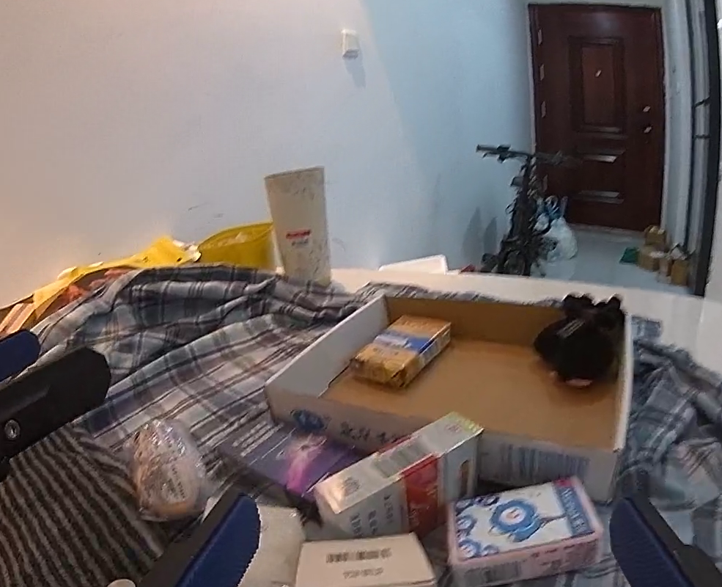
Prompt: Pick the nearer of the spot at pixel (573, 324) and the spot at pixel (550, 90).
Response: spot at pixel (573, 324)

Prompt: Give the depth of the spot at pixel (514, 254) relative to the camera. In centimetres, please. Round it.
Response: 196

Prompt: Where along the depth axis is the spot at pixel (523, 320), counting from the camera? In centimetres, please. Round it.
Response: 38

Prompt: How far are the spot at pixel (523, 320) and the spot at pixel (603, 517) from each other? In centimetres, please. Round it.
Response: 21

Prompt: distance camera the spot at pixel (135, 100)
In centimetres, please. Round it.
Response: 79

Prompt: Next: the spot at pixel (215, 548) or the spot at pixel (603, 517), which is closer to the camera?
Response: spot at pixel (215, 548)

